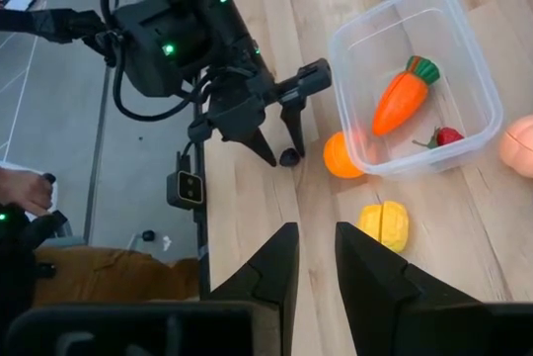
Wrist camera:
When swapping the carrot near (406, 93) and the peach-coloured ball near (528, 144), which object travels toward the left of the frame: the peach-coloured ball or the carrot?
the peach-coloured ball
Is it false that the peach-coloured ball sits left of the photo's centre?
yes
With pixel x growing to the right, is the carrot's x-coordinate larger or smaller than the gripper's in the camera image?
larger
